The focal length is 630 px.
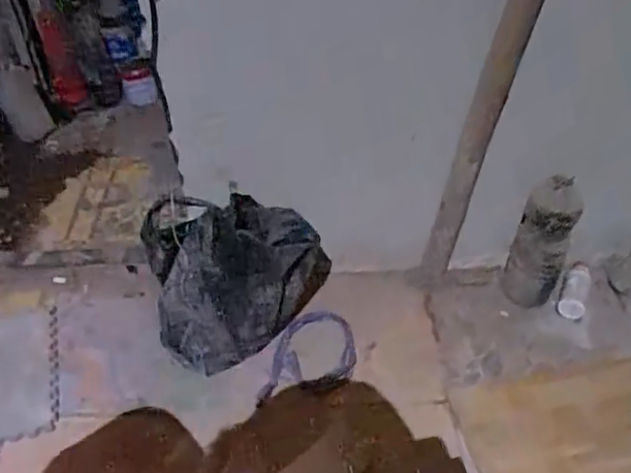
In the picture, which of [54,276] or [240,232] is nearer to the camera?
[240,232]

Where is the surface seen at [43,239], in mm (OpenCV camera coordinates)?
(-596, 6, 1383)

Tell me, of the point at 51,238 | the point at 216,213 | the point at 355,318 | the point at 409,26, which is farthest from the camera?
the point at 51,238

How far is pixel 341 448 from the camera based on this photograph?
1052 millimetres

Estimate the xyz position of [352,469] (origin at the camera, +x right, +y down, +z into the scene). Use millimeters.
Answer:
(61, 382, 1025)

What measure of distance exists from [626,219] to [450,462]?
1.917ft

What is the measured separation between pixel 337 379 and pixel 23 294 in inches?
27.18

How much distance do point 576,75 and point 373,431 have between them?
700 mm

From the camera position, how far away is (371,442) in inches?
42.21

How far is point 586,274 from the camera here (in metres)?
1.292

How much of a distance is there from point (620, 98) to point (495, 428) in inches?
24.32

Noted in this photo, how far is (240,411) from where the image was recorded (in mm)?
1139

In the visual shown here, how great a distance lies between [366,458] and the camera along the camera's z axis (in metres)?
1.047

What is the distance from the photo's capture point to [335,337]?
47.35 inches

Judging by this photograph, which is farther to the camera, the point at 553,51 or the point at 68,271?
the point at 68,271

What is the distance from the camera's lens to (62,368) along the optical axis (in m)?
1.223

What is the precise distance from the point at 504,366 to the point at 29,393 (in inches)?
35.26

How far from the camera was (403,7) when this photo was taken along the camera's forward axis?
0.709 metres

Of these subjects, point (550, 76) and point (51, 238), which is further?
point (51, 238)

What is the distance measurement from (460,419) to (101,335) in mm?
722

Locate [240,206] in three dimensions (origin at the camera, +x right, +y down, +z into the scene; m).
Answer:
(-0.123, -0.049, 1.026)

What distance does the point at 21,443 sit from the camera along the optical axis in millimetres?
1084

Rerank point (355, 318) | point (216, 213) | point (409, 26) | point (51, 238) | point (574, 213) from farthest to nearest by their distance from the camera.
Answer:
point (51, 238), point (355, 318), point (574, 213), point (216, 213), point (409, 26)
